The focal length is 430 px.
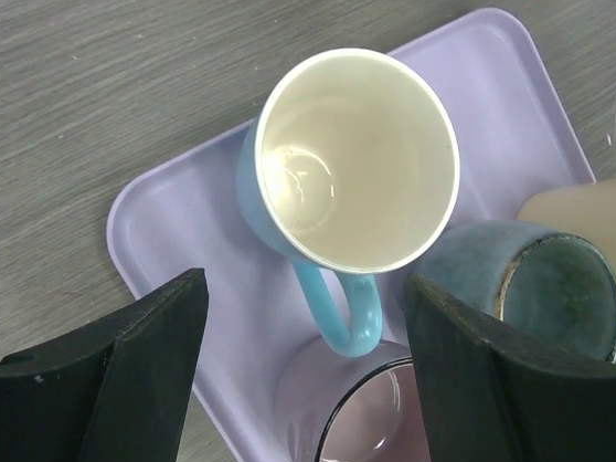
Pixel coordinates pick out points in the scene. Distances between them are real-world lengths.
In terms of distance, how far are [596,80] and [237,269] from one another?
31.4 cm

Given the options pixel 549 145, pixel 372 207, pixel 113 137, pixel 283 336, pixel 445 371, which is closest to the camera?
pixel 445 371

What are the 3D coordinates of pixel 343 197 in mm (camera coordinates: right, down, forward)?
(20, -19, 243)

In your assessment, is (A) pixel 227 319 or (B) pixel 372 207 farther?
(A) pixel 227 319

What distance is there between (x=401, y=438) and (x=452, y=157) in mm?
172

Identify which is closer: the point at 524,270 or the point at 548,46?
the point at 524,270

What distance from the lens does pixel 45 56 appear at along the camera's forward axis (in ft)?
0.726

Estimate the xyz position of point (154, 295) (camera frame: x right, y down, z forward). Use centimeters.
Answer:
(-4.1, 1.7, 11.5)

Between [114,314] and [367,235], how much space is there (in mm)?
121

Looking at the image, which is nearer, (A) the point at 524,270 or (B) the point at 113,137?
(B) the point at 113,137

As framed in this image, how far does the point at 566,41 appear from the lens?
326 millimetres

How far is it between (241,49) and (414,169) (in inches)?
5.28

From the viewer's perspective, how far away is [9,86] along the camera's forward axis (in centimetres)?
21.6

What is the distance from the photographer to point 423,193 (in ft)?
0.586

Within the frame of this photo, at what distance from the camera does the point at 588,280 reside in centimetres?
22.4

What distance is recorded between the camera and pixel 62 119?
223 mm

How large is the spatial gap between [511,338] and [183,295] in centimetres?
8.3

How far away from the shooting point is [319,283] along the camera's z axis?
0.694ft

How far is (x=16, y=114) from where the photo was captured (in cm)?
21.6

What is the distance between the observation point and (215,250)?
24.0 cm

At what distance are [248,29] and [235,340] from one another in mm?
181

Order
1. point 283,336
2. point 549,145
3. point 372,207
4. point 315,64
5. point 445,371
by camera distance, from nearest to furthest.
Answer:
point 445,371, point 315,64, point 372,207, point 283,336, point 549,145

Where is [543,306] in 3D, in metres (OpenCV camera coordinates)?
(0.141, 0.045, 0.255)
